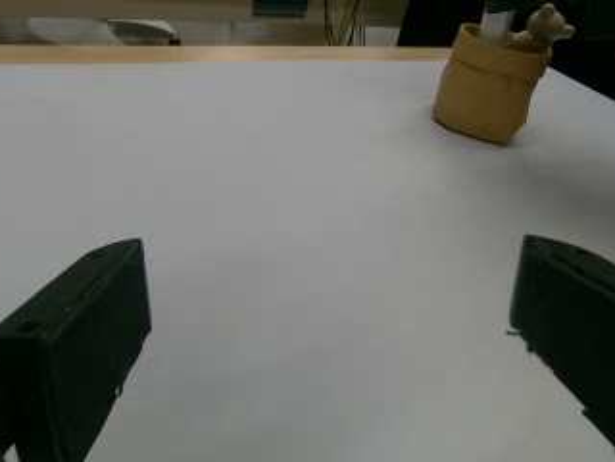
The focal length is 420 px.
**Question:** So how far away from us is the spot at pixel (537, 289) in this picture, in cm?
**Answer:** It's about 8.6 cm away.

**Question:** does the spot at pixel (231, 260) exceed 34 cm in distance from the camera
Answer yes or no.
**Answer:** no

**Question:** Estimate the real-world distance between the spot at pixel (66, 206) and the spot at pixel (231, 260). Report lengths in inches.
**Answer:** approx 3.7 in

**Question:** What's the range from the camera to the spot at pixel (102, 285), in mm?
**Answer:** Approximately 71 mm.

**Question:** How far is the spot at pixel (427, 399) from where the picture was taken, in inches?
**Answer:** 7.0 in, roughly.

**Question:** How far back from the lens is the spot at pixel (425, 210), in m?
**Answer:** Close to 0.281 m.

